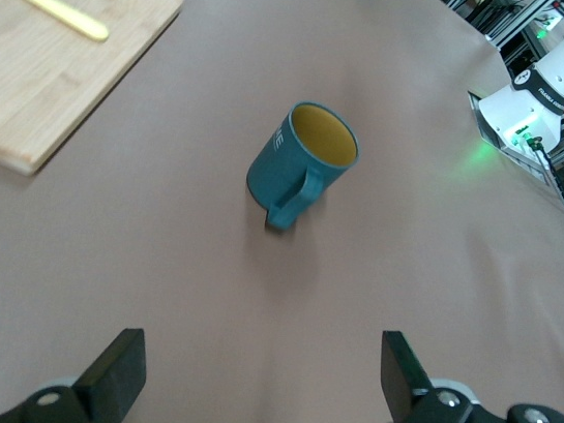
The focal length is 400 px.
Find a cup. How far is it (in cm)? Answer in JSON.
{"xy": [278, 187], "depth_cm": 38.8}
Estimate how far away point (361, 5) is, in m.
0.941
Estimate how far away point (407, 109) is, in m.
0.753
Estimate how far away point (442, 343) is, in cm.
45.2
